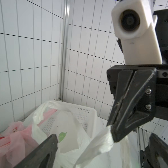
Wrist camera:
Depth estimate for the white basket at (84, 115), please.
approximately 26.4 in
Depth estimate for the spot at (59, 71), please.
approximately 33.4 in
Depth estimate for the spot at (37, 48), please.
approximately 24.4 in
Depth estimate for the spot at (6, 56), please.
approximately 19.8 in
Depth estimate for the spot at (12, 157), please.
approximately 12.4 in
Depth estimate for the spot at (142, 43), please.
approximately 4.2 in
